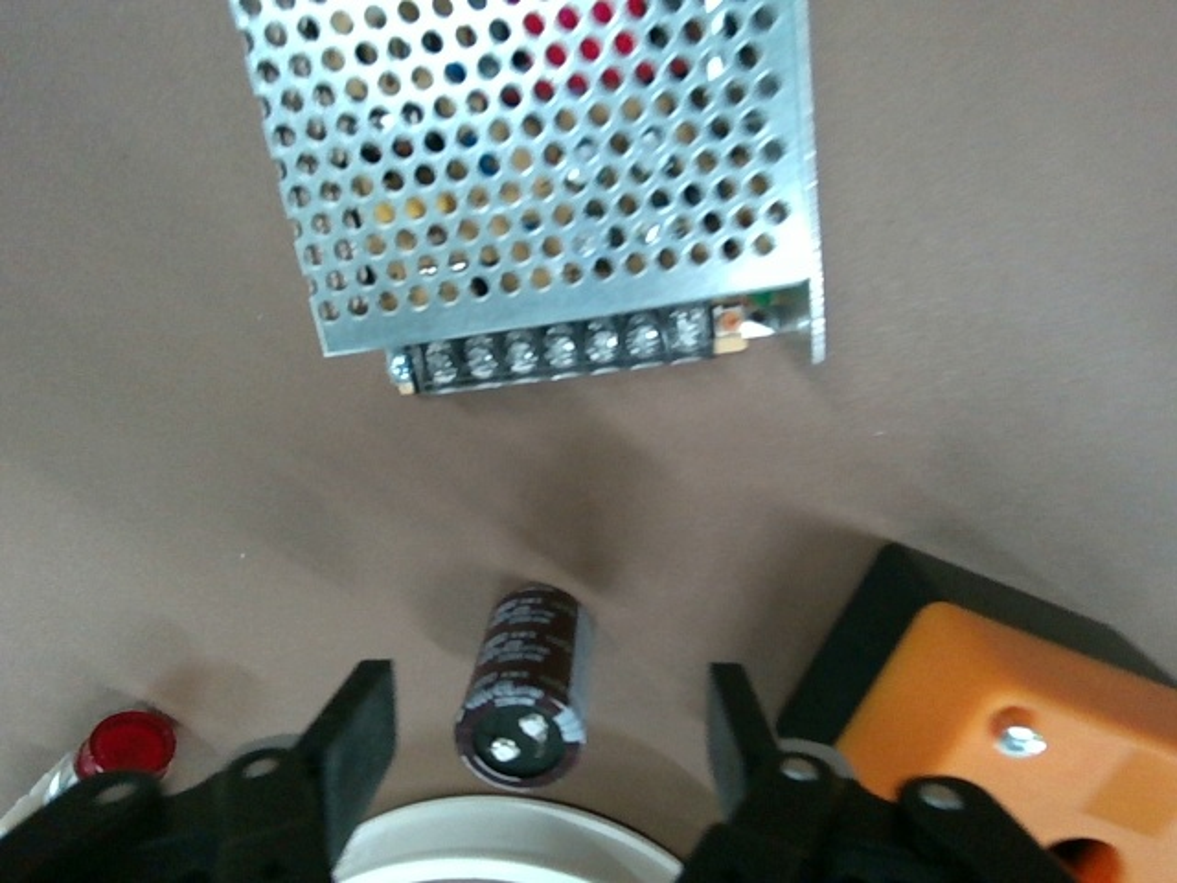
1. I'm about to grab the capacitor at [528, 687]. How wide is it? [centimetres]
approximately 2.7 cm
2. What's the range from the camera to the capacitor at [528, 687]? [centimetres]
approximately 15.4 cm
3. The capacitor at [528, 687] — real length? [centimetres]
approximately 5.1 cm
